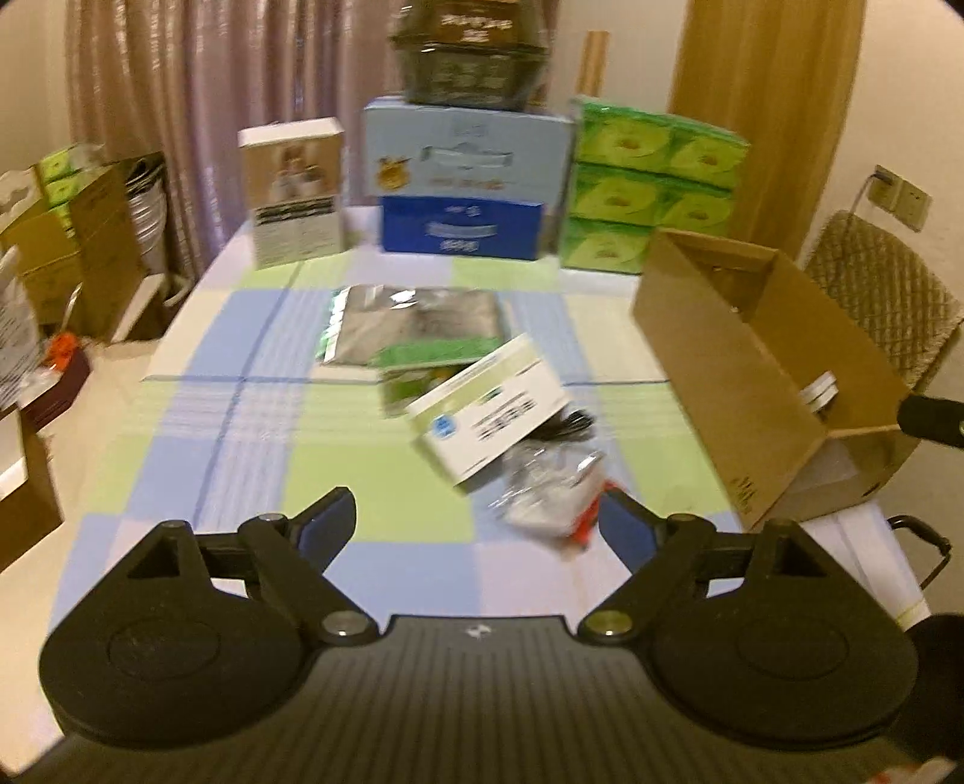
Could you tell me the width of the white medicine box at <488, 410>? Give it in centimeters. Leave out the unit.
6.9
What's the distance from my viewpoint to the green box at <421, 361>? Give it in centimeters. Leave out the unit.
37.4
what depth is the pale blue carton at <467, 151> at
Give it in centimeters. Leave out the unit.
51.7
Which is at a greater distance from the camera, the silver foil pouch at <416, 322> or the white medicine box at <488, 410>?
silver foil pouch
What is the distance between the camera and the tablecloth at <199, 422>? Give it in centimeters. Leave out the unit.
35.6
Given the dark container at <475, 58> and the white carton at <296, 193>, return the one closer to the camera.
dark container
